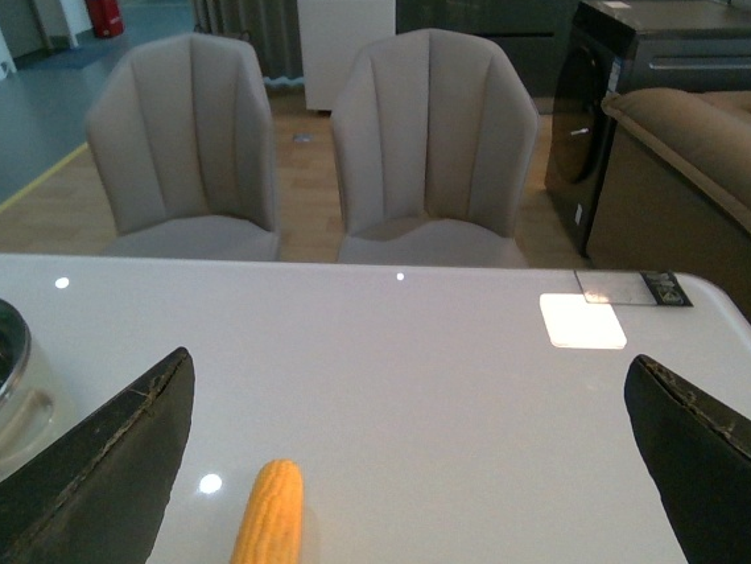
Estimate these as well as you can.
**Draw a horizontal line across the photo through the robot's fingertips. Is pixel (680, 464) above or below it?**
below

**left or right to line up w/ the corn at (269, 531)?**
left

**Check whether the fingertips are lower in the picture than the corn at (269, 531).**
no

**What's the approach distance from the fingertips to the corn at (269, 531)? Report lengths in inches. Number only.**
5.8

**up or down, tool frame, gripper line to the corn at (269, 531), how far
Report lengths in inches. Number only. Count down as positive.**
+11.3

